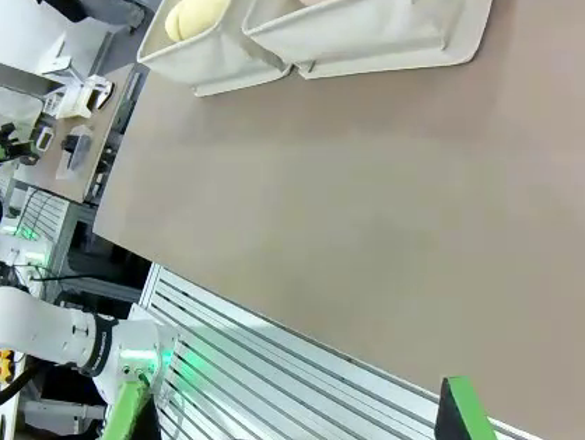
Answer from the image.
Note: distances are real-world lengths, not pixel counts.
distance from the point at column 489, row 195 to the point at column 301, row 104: 12.8 inches
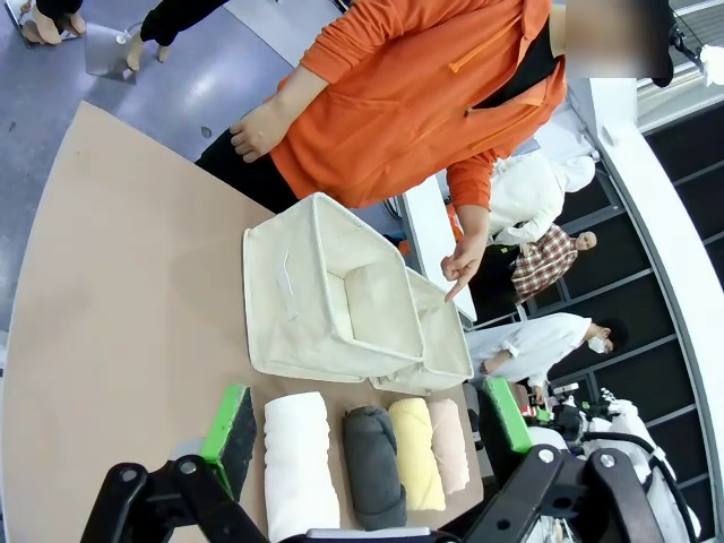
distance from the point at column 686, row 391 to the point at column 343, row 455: 152.6 inches
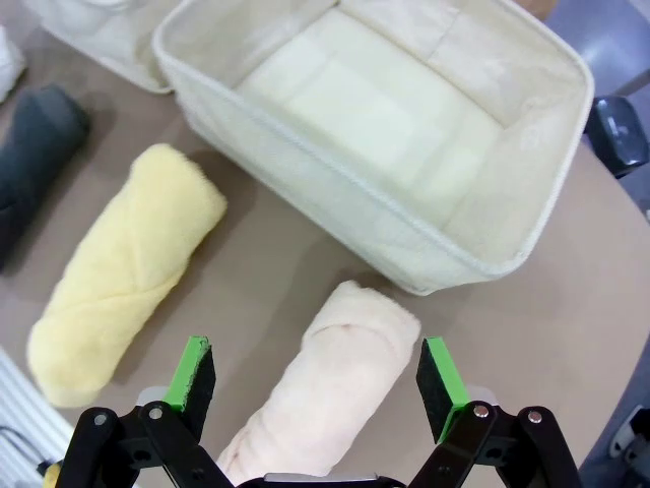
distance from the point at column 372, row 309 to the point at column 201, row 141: 8.4 inches
